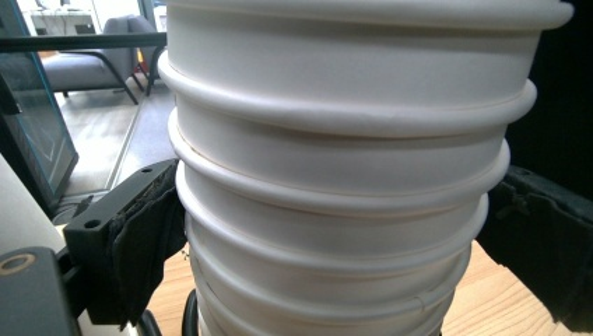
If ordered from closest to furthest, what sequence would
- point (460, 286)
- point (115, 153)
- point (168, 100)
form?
point (460, 286)
point (115, 153)
point (168, 100)

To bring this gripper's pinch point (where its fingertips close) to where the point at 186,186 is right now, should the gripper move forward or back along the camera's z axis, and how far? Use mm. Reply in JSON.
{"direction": "back", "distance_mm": 48}

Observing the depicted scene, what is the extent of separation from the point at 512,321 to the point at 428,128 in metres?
0.306

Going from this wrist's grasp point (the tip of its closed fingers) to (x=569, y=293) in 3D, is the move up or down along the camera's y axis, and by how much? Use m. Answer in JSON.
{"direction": "down", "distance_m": 0.021}

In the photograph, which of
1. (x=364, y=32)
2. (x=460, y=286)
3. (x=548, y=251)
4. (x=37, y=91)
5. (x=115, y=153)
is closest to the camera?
(x=364, y=32)

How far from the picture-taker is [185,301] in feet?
0.906

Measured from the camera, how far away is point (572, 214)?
0.216 ft

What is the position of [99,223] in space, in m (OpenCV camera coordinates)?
(-0.041, 0.012, 0.063)

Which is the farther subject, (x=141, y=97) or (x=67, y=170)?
(x=141, y=97)

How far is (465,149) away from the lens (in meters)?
0.046

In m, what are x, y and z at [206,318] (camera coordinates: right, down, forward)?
(-0.023, 0.038, 0.077)

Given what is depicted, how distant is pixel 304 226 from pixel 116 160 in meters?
2.209

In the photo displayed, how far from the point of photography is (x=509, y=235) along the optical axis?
3.13 inches

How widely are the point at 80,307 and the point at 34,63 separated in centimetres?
194.1

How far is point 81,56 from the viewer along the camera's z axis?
9.111 feet

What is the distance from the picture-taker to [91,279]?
63mm

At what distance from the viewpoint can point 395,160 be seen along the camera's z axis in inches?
1.71

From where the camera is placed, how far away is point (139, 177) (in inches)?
3.17

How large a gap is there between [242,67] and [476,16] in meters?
0.030

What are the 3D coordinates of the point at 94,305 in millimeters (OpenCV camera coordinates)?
(-44, 30, 65)

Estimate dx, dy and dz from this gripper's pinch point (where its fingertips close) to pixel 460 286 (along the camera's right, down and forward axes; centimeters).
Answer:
(14.9, 10.8, 17.6)

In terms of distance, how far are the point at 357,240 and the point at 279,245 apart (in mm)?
13

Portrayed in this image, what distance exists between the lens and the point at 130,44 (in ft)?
3.063

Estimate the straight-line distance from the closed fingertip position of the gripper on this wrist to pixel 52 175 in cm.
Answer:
178.1

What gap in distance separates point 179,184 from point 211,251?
0.017 meters

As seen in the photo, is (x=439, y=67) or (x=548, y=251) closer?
(x=439, y=67)
